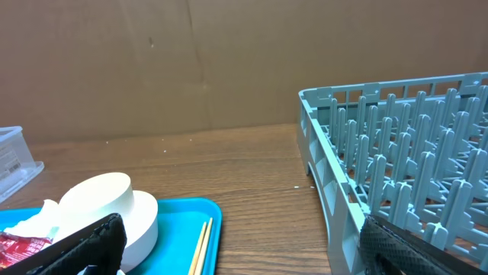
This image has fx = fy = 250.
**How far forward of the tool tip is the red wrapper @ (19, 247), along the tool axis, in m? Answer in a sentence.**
The forward distance from the fingertips along the tool axis to the red wrapper @ (19, 247) is 0.15 m.

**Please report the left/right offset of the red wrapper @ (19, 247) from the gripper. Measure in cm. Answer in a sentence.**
Lining my fingers up with the red wrapper @ (19, 247) takes a sideways move of 29 cm to the left.

